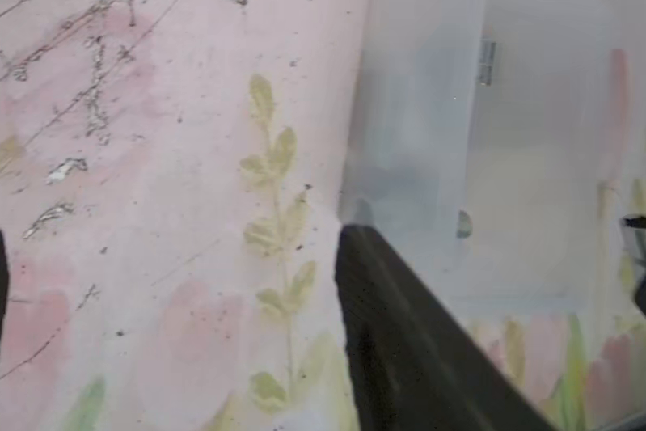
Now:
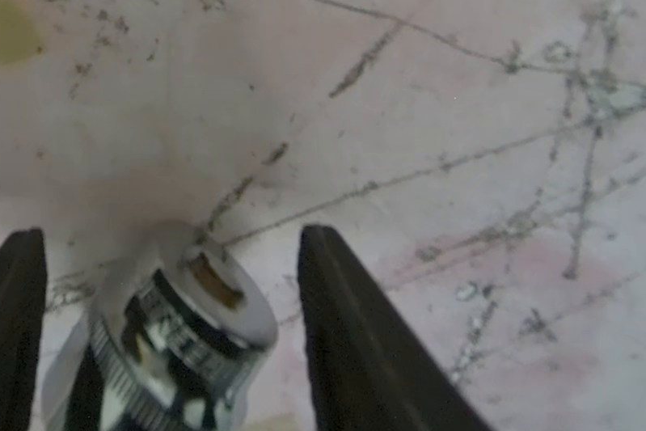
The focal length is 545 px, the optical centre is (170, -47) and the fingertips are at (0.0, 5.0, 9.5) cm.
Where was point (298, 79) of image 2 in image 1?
out of view
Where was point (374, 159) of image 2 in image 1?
out of view
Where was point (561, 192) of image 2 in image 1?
out of view
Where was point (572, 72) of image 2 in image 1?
out of view
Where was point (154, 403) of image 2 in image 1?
out of view
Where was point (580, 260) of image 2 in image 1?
[134, 16]
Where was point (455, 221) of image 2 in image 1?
[75, 6]
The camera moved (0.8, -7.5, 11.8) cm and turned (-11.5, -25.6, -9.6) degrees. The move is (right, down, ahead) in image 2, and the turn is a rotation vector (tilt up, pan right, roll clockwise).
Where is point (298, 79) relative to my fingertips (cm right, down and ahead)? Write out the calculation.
Match in image 1: out of view, so can't triangulate
Estimated depth ≈ 10.4 cm
Right of the camera = (x - centre x) × depth / focal length = (298 - 170) × 10.4 / 545 = 2.4 cm
Down from the camera = (y - centre y) × depth / focal length = (79 - (-47)) × 10.4 / 545 = 2.4 cm
Offset = (right, down, depth) - fingertips = (2.4, 2.4, 10.4) - (0.0, 5.0, 9.5) = (2.4, -2.6, 0.9) cm
Between the fingers? no
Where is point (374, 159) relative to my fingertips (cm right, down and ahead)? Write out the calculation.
Match in image 1: out of view, so can't triangulate
Estimated depth ≈ 10.7 cm
Right of the camera ≈ 4.0 cm
Down from the camera ≈ 3.8 cm
Offset = (right, down, depth) - fingertips = (4.0, 3.8, 10.7) - (0.0, 5.0, 9.5) = (4.0, -1.2, 1.2) cm
Between the fingers? no
